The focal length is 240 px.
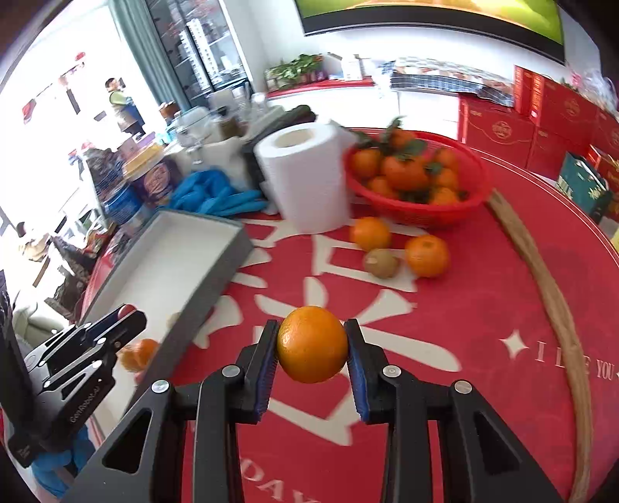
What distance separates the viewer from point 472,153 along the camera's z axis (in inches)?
7.88

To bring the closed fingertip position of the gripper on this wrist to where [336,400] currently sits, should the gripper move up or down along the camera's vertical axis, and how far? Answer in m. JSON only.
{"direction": "down", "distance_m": 0.056}

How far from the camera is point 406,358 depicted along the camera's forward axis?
0.149 metres

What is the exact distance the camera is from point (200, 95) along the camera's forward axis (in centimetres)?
156.5

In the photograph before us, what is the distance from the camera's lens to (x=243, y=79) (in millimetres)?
1400

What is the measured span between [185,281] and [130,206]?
16.1cm

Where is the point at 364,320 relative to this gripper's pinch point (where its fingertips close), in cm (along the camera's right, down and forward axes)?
(3.9, 0.6, 4.5)

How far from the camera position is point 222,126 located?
232mm

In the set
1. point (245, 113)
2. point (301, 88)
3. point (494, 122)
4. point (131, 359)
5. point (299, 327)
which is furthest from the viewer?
point (301, 88)

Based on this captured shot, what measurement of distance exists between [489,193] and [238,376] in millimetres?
225

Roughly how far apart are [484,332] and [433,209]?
0.103 m

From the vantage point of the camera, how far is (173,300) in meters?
0.236

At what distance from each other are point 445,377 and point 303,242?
0.578ft

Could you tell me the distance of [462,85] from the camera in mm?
787

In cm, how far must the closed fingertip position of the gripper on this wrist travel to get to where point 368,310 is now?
6.6

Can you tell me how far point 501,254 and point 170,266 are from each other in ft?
1.230

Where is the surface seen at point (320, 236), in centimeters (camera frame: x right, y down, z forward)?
(0.9, -2.8, 23.8)

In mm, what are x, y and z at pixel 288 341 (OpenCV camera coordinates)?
(-10, 32, 95)

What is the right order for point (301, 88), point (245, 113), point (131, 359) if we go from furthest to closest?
point (301, 88) > point (245, 113) > point (131, 359)

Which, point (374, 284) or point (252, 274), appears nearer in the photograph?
point (374, 284)

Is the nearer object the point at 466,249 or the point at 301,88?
the point at 466,249

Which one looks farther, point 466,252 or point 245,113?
point 245,113

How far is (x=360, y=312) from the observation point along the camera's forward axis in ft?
0.588

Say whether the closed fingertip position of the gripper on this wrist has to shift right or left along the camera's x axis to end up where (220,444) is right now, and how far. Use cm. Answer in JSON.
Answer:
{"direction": "left", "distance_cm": 2.4}

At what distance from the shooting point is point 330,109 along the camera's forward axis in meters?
1.333

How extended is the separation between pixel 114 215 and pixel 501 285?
477mm

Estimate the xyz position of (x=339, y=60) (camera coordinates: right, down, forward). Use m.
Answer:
(0.192, -1.390, 1.176)
